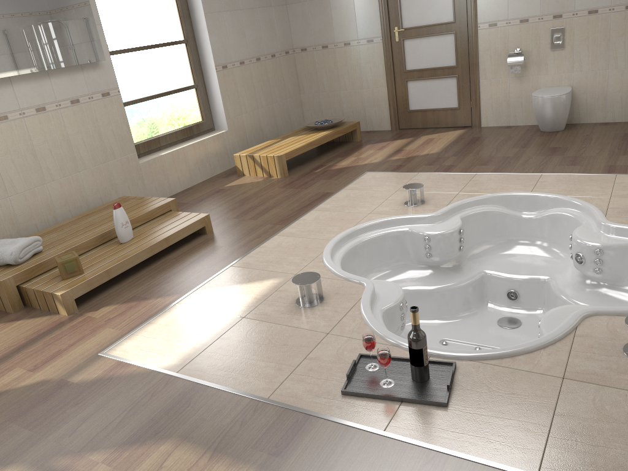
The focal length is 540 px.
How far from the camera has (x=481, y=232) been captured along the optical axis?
153 inches

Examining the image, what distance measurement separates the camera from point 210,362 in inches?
96.2

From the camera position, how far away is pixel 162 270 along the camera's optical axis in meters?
3.53

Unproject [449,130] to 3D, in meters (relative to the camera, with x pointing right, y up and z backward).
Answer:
(1.51, 1.17, -6.06)

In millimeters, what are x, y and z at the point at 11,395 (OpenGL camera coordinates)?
(-1349, -716, -2429)

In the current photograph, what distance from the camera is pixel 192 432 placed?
2.02 metres

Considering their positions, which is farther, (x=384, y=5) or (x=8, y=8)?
(x=384, y=5)

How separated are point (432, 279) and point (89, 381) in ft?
7.29

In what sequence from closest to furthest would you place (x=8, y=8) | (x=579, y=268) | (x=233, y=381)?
(x=233, y=381)
(x=579, y=268)
(x=8, y=8)

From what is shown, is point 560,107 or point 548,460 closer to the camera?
point 548,460

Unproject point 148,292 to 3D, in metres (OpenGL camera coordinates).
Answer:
(-0.99, -0.34, -3.23)

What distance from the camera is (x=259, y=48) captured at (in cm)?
621

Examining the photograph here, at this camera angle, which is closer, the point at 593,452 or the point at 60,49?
the point at 593,452

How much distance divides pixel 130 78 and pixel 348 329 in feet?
11.7

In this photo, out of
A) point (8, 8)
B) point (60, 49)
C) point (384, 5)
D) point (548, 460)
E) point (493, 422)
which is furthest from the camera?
point (384, 5)

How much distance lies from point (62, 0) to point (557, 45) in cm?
441

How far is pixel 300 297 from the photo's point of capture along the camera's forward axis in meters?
2.76

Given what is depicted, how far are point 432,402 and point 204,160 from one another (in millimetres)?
4173

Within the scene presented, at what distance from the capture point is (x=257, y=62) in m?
6.21

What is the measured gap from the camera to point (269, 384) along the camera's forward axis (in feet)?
7.29

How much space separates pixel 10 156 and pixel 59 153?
39 cm

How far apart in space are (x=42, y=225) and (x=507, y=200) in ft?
11.3

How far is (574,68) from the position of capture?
530cm
